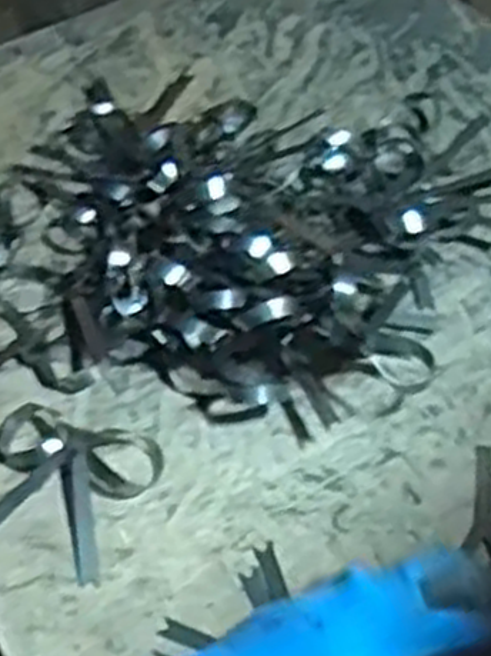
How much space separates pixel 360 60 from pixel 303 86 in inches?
2.08

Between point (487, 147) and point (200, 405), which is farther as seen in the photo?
point (487, 147)

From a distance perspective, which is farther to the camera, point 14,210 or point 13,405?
point 14,210

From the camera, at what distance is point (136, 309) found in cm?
64.1

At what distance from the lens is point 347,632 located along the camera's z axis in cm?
26.1

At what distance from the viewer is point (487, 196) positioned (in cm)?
71.4

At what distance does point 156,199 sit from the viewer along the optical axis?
65.3cm

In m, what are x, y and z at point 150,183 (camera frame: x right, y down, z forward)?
(-0.057, -0.086, 0.660)

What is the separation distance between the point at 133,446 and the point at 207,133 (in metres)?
0.203

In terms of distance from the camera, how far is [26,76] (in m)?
0.795

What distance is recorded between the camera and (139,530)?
0.565 meters

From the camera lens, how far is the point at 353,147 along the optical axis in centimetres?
72.2

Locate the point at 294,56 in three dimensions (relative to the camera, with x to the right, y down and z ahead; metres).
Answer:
(0.036, -0.201, 0.821)

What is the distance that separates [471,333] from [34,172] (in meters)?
0.302

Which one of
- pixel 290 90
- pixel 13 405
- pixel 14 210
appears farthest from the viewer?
pixel 290 90

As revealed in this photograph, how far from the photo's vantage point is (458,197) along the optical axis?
27.85 inches

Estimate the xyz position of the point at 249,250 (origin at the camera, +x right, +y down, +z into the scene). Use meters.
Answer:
(0.002, -0.042, 0.595)

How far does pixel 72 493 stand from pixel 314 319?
16.6 centimetres

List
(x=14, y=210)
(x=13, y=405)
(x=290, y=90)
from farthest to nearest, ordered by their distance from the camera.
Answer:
(x=290, y=90), (x=14, y=210), (x=13, y=405)

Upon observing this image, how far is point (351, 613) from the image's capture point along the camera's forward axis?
0.874 ft

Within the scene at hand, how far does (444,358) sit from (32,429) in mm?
239

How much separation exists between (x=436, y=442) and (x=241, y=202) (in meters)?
0.177

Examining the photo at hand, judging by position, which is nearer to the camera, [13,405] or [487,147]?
[13,405]
